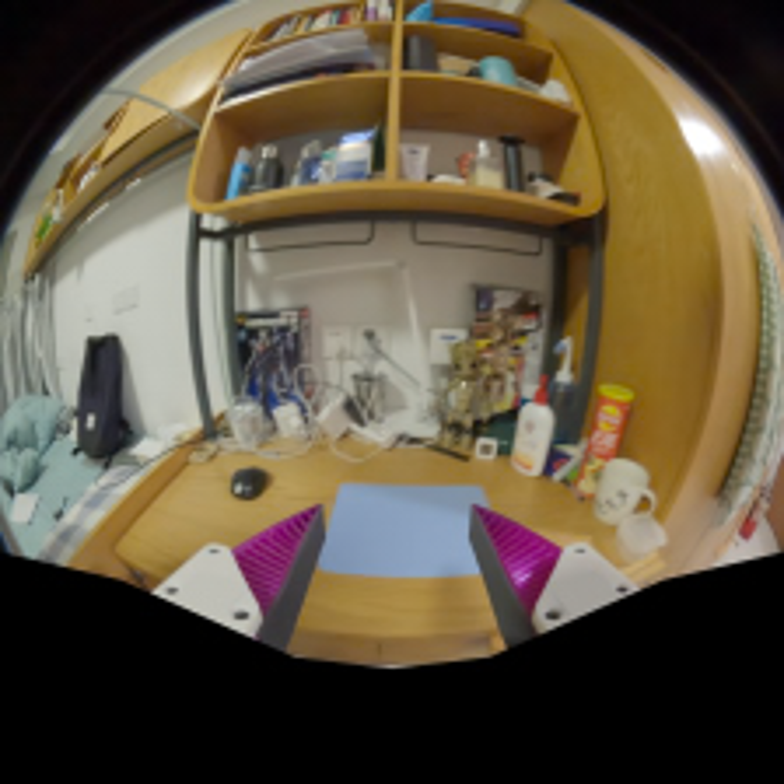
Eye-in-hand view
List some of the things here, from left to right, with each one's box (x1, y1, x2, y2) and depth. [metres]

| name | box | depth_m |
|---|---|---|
| blue bottle | [224, 147, 252, 200] | 0.478 |
| black computer mouse | [231, 466, 270, 500] | 0.489 |
| black bottle | [248, 144, 284, 192] | 0.459 |
| blue mat | [318, 483, 486, 578] | 0.443 |
| black bottle | [500, 136, 525, 192] | 0.416 |
| white bottle | [511, 374, 556, 476] | 0.529 |
| clear pump bottle | [550, 336, 574, 444] | 0.624 |
| red chip canister | [578, 385, 634, 497] | 0.412 |
| white mug | [595, 458, 658, 525] | 0.371 |

